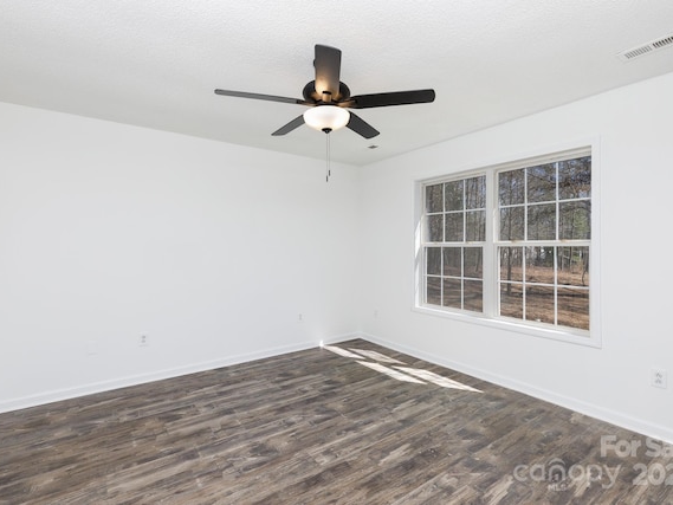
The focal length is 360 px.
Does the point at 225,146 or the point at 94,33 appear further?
the point at 225,146

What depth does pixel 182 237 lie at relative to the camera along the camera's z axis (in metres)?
4.02

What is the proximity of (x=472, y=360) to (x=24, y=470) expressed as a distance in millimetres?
3818

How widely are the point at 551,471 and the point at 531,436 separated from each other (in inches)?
16.1

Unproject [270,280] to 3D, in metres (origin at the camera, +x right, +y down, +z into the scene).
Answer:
(-0.86, 0.37, 4.64)

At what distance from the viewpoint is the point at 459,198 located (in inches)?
167

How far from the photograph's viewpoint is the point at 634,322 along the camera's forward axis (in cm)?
271

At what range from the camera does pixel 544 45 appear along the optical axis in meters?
2.19

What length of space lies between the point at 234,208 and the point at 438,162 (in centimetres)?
252

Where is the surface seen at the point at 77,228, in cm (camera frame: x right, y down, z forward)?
(-247, -22, 346)

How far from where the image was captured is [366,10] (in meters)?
1.89

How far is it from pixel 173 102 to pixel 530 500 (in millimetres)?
3826

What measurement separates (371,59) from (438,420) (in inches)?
109

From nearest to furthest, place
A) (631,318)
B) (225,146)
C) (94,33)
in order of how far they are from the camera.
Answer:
(94,33), (631,318), (225,146)

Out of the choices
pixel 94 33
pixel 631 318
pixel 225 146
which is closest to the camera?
pixel 94 33

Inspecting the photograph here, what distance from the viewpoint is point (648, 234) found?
2632mm

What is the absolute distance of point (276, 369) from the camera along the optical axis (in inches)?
162

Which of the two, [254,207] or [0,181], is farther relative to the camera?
[254,207]

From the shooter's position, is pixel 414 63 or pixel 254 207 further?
pixel 254 207

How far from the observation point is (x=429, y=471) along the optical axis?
226cm

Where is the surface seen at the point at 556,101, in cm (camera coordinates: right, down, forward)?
(188, -130, 302)

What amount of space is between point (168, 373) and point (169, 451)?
1.54 metres

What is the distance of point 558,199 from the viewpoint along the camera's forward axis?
3295 mm
